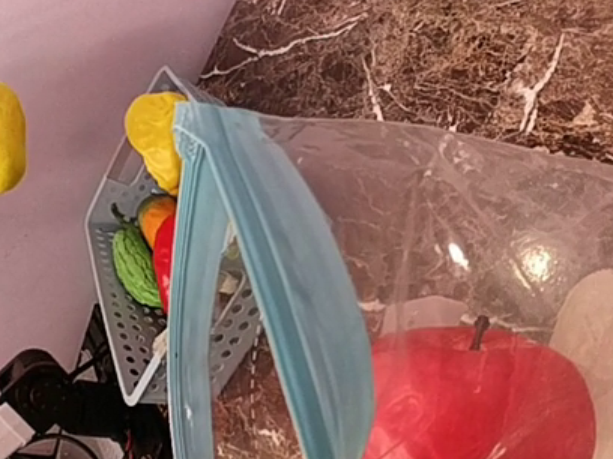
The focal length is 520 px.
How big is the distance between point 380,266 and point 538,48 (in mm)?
170

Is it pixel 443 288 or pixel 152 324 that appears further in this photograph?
pixel 152 324

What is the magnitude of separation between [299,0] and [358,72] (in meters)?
0.17

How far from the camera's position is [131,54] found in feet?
2.07

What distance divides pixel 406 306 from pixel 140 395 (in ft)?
0.69

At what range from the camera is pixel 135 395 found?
36.0 centimetres

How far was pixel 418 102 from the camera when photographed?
34.9 centimetres

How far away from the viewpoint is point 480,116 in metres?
0.31

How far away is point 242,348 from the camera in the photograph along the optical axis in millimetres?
395

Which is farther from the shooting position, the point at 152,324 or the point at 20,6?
the point at 20,6

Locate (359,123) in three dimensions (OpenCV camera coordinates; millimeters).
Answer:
(40, -79, 379)

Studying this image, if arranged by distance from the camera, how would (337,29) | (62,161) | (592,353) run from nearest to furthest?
(592,353) → (337,29) → (62,161)

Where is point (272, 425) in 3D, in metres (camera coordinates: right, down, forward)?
(-0.026, 0.145, 0.362)

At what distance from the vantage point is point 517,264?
24.7 cm

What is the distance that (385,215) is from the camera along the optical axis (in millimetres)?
319

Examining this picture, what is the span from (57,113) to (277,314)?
625 mm

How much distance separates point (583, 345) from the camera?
0.21m

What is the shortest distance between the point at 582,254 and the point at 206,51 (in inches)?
23.47

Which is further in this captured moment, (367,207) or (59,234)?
(59,234)

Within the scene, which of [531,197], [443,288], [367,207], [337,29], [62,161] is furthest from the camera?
[62,161]

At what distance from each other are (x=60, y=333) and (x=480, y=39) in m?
0.65

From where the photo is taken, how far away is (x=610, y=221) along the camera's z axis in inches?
8.62

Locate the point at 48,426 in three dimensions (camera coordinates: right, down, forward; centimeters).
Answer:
(-25.8, 19.2, 44.1)
